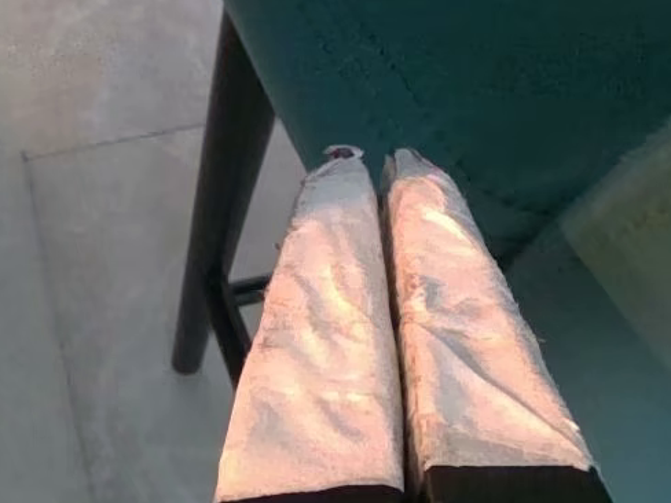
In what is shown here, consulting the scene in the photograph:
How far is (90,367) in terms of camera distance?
0.797m

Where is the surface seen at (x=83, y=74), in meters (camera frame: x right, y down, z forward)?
(-0.286, -0.200, 0.998)

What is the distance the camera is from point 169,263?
866 mm

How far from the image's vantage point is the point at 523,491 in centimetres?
8.0

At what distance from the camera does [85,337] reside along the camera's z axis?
812 mm

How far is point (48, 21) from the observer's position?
3.410 ft

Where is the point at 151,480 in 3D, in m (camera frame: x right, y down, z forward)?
(-0.154, 0.192, 0.746)

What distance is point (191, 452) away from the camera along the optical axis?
765mm

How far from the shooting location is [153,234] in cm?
88.8

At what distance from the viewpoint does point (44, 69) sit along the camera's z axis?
99.4cm

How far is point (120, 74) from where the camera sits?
3.297 ft

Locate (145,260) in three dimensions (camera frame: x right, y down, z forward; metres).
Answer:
(-0.186, 0.009, 0.867)
